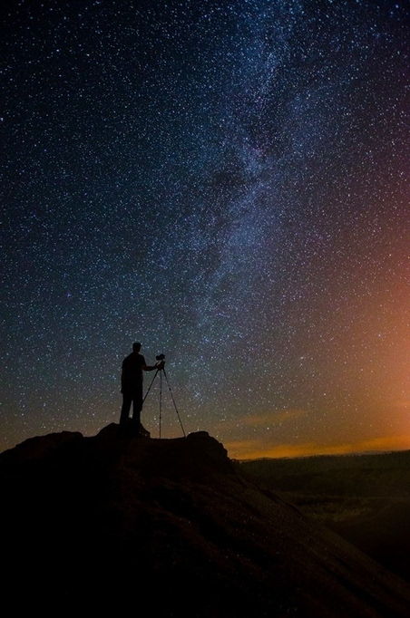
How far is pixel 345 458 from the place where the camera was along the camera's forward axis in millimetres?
58875

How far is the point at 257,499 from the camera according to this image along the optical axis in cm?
777

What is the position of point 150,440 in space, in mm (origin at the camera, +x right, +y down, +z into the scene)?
(-1224, 2944, 8805)

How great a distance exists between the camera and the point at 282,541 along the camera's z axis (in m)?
6.03

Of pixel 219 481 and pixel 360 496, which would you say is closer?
pixel 219 481

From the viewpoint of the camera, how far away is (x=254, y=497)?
784 centimetres

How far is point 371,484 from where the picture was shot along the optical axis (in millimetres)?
28266

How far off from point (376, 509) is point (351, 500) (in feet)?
18.4

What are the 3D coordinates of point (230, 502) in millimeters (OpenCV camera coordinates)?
(443, 3315, 6758)

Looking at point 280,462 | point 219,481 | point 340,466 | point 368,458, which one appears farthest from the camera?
point 280,462

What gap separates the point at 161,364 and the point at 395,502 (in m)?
13.8

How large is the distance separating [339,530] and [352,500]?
9898 mm

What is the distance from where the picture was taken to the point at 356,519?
1527 centimetres

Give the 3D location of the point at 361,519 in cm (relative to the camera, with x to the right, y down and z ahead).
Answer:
(594, 801, 1498)

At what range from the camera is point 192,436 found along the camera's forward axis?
9.09m

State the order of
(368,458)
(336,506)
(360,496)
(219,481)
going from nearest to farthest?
(219,481)
(336,506)
(360,496)
(368,458)

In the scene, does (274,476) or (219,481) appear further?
(274,476)

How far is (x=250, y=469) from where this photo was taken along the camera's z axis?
51750mm

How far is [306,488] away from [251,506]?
24704 mm

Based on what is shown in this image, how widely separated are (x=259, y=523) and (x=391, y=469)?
3398 centimetres

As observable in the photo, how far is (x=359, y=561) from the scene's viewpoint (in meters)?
7.57

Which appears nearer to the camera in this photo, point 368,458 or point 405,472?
point 405,472

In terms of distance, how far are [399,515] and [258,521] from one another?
10.9 meters
